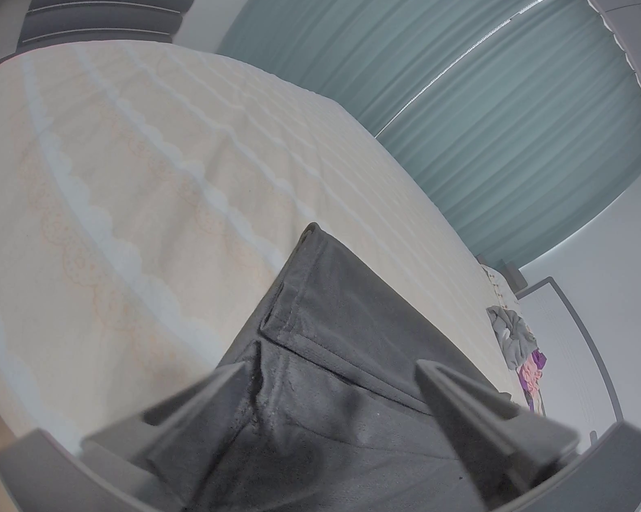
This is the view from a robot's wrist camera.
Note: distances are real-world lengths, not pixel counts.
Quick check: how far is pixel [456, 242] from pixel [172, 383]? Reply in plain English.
The real-world distance between pixel [456, 242] and pixel [172, 383] is approximately 116.0 centimetres.
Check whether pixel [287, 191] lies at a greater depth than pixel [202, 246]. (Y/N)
Y.
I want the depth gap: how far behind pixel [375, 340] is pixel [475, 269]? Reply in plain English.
The offset in depth of pixel [475, 269] relative to pixel [375, 340] is 76.1 centimetres.
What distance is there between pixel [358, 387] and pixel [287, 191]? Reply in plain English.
As the crow flies, pixel [358, 387] to pixel [287, 191] is 18.0 centimetres.
